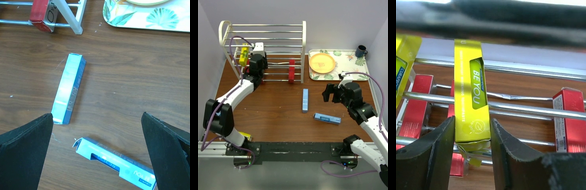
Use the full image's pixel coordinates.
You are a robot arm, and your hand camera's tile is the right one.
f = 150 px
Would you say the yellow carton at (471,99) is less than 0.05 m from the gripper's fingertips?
Yes
